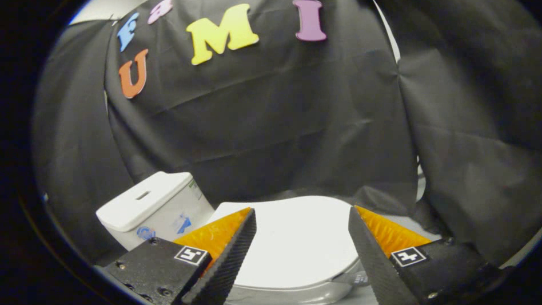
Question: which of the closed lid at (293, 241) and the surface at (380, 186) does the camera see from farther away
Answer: The surface at (380, 186).

